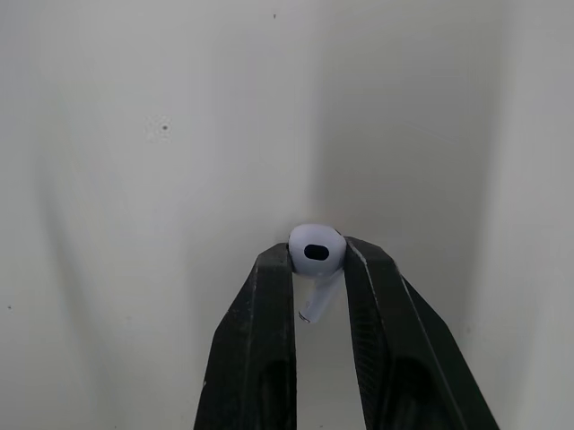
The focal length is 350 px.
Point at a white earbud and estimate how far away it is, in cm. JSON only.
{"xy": [317, 248], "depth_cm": 9.2}
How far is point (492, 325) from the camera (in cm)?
11.1
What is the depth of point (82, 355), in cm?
11.6
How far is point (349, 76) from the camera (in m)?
0.088
